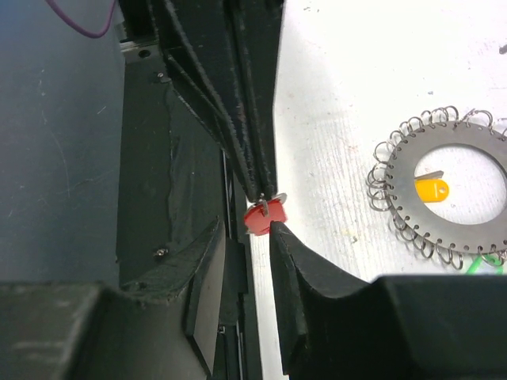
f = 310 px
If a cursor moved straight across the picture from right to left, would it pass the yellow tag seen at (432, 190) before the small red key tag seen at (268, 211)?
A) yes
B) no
A) yes

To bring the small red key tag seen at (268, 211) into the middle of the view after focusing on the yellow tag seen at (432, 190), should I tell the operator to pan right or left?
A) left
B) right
A) left

